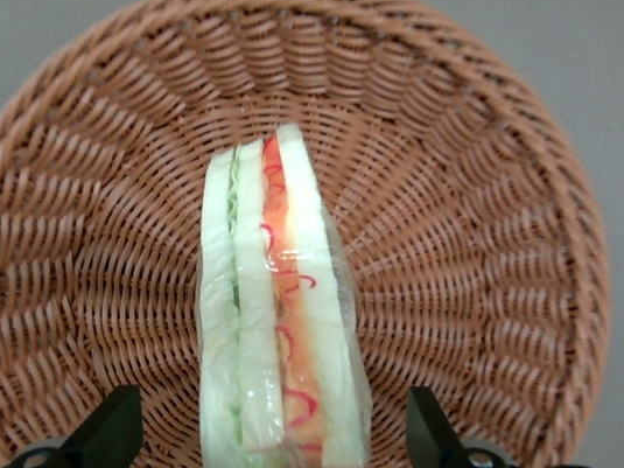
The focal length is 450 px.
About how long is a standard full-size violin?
A full-size violin is about 60 centimetres long.
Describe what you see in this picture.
A wrapped sandwich made with white bread lies in a round, brown woven basket. The basket sits on a plain grey surface. Two black gripper fingers reach in from the bottom edge of the view.
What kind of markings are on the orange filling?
Thin red squiggly lines
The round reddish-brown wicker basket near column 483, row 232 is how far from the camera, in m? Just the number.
0.232
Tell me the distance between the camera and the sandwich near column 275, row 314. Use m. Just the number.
0.143
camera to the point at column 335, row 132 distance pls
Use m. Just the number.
0.231
